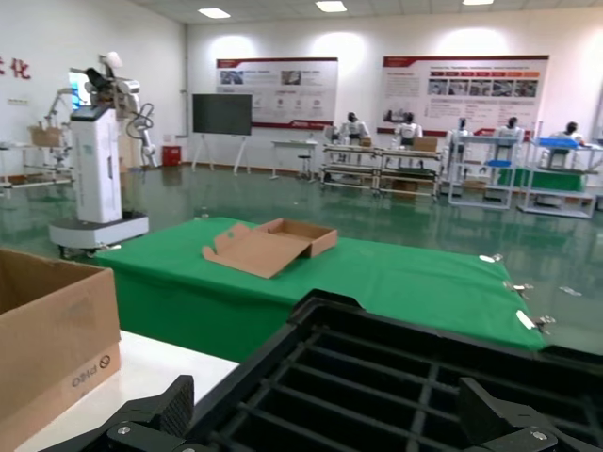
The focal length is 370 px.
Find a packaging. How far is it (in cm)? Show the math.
Pixel: (47, 137)
Edges: (30, 134), (60, 134)
Apparent span = 60 − 30 = 30 px
Physical span ≈ 44.2 cm
Distance = focal length × physical span / apparent span = 370 × 44.2 / 30 = 545.1 cm
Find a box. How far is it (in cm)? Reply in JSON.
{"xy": [59, 324], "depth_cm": 45.6}
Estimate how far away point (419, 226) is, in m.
5.112
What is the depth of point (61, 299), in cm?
45.4
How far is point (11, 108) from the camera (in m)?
6.190
